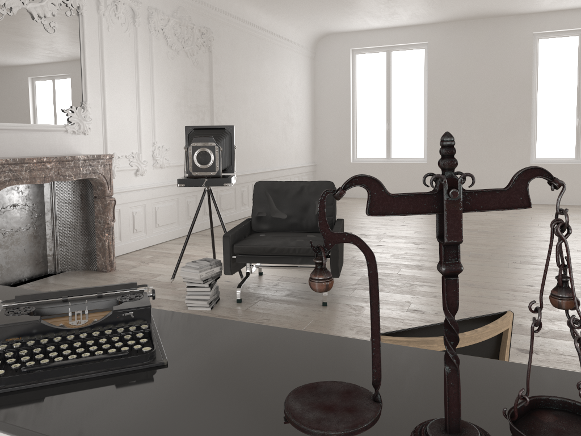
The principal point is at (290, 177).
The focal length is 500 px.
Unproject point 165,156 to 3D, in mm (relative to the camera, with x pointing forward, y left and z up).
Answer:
(6818, 1693, 291)

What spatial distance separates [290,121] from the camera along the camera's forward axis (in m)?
10.7

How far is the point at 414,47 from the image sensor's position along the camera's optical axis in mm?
11112

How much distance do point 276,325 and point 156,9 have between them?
4680 millimetres

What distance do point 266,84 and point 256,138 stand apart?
112 centimetres

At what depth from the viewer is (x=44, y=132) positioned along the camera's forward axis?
5052 mm

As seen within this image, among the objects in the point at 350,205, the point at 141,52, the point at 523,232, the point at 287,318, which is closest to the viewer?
the point at 287,318

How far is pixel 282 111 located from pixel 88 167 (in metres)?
5.78

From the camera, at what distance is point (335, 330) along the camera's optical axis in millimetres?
3596

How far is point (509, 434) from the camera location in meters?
0.81

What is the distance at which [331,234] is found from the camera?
29.0 inches

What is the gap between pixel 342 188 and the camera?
28.7 inches

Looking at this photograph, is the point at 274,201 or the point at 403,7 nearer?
the point at 274,201

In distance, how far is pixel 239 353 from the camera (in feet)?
3.68

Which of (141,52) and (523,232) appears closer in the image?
(141,52)

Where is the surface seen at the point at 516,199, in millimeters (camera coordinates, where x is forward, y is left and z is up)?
(745, -335, -32)

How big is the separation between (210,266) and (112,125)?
105 inches

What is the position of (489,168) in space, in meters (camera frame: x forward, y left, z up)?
(10.56, -4.19, 0.20)

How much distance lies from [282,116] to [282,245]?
648 centimetres

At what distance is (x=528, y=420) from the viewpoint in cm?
82

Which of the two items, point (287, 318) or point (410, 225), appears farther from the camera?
point (410, 225)

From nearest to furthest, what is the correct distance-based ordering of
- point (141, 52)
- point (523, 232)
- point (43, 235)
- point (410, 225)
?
point (43, 235) < point (141, 52) < point (523, 232) < point (410, 225)

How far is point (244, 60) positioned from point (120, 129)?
134 inches
